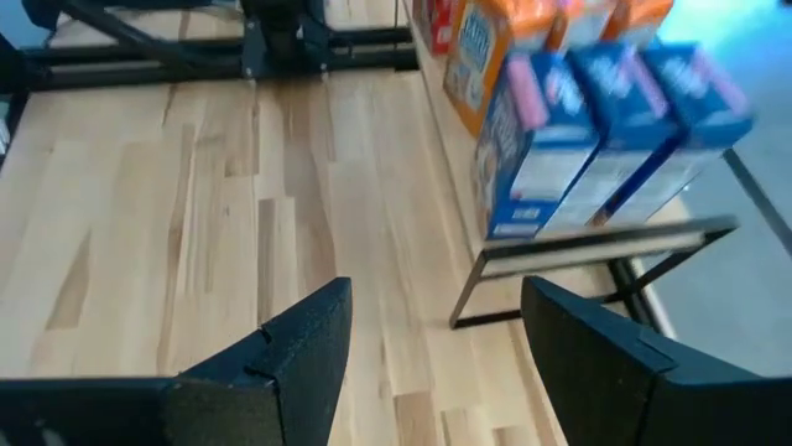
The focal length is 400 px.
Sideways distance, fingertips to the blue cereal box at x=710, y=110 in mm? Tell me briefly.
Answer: From here, 168 millimetres to the right.
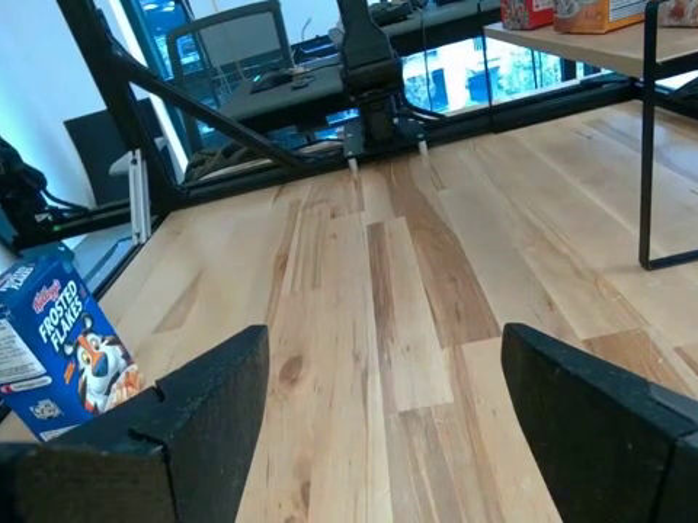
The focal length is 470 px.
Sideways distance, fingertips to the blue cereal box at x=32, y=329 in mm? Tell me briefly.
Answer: From here, 201 millimetres to the left.
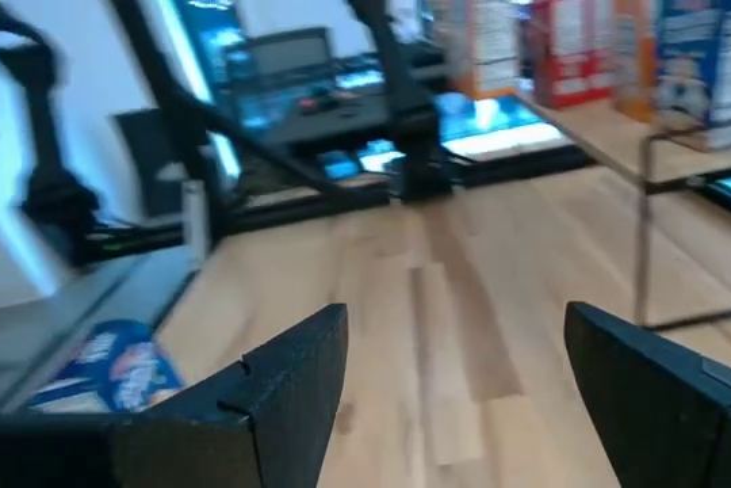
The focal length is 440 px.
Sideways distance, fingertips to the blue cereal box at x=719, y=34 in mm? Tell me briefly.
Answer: From here, 202 millimetres to the right.
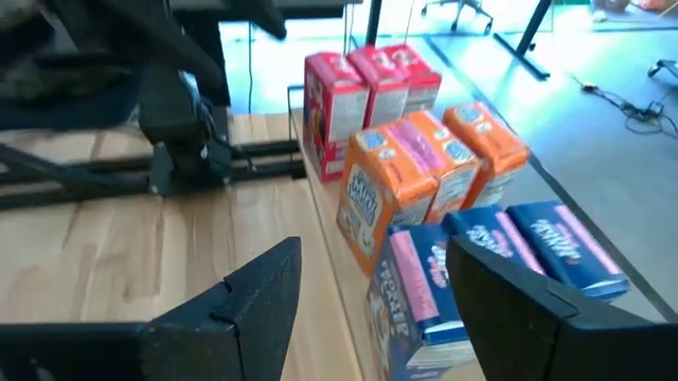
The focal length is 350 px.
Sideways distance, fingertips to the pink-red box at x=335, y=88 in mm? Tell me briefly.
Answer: From here, 21 millimetres to the left.
